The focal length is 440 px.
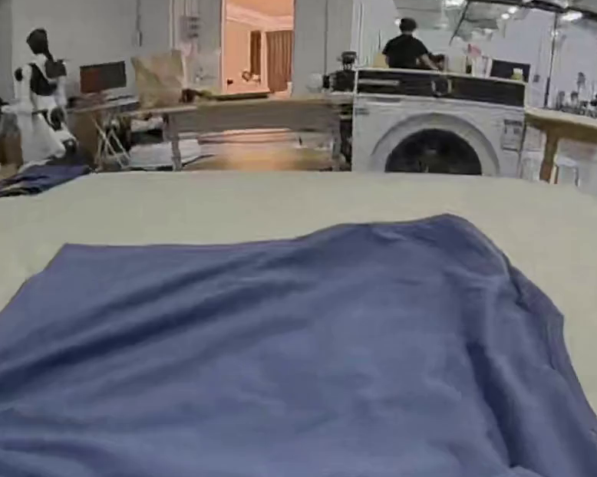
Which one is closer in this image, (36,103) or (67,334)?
(67,334)

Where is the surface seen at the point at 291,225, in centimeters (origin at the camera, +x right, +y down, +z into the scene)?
(-1.1, -2.1, 68.6)

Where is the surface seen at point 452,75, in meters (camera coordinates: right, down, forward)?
(0.480, -0.561, 1.343)

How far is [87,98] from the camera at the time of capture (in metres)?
4.929

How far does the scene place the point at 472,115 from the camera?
1355 mm

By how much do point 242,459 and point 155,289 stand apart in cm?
25.5

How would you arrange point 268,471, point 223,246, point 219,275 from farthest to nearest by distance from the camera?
point 223,246
point 219,275
point 268,471

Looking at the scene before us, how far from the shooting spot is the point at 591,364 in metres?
0.311

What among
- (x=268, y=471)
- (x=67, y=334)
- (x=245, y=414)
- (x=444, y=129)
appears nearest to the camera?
(x=268, y=471)

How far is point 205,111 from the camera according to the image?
1693 mm

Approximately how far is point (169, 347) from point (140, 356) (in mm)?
27

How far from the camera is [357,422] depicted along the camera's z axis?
0.270 m

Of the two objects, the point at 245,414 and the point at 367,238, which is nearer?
the point at 245,414

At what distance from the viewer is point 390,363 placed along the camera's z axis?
32.5cm

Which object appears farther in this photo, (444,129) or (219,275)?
(444,129)

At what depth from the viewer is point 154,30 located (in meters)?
5.684

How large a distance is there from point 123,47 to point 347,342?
6.496 m

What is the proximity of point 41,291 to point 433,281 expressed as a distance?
18.36 inches

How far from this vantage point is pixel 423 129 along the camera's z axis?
1.431 meters

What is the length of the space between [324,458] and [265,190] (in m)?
0.721

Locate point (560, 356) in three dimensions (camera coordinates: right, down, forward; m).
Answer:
(0.218, 0.094, 0.308)

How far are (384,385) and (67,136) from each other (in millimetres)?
4156

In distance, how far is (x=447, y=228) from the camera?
493mm
